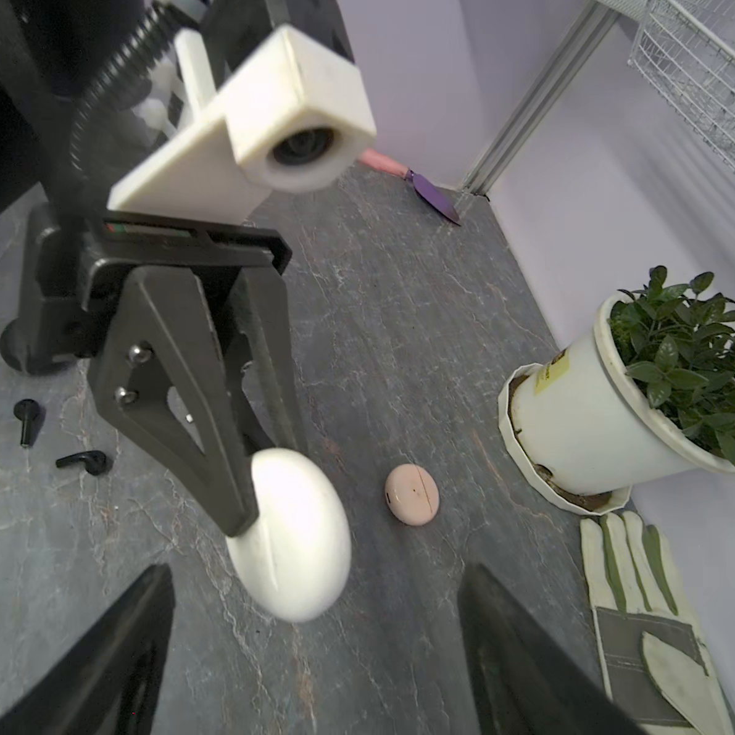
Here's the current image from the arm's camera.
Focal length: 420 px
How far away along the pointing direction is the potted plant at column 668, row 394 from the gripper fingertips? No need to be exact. About 19 cm
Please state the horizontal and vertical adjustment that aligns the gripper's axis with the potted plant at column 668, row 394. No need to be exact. 26 cm right, 8 cm down
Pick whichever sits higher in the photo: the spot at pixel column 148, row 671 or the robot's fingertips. The robot's fingertips
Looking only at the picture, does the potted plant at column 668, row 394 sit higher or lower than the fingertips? Higher
